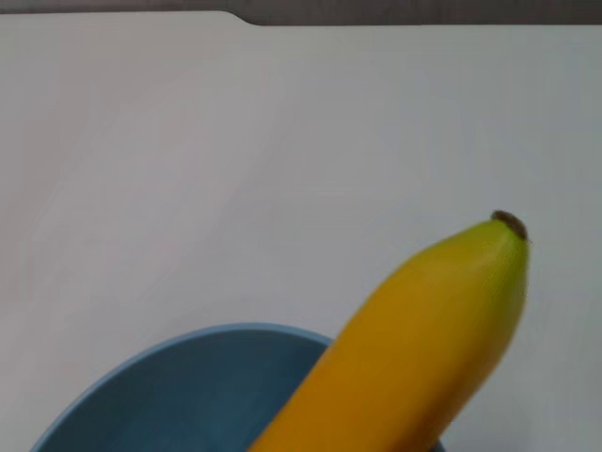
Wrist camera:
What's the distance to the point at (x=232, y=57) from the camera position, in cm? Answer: Roughly 51.1 cm from the viewpoint.
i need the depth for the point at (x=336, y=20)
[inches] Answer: Around 20.5 in.
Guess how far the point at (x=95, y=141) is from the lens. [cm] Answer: 47.8 cm or so.
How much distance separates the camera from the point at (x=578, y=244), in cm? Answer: 31.0 cm or so.
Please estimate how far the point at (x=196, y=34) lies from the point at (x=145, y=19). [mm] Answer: About 81 mm apart.
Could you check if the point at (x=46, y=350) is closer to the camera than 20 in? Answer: yes
